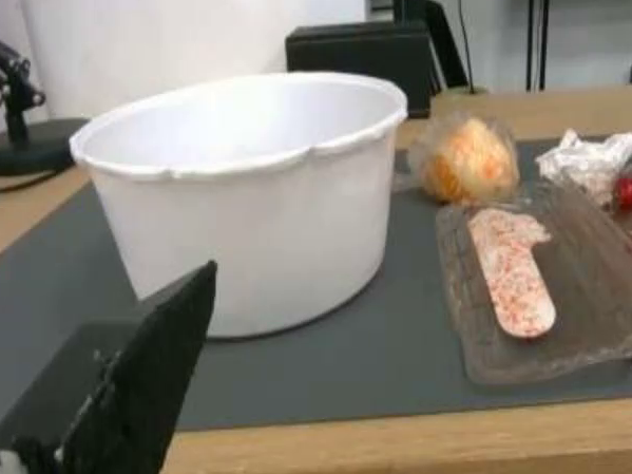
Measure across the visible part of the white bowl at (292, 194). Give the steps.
Real size ≈ 17.5 cm
Opposite edges: (114, 236), (391, 172)
Size in pixels = √((391 - 114)² + (236 - 172)²) = 284 px
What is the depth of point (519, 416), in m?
0.261
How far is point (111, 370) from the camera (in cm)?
8.0
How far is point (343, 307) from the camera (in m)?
0.348
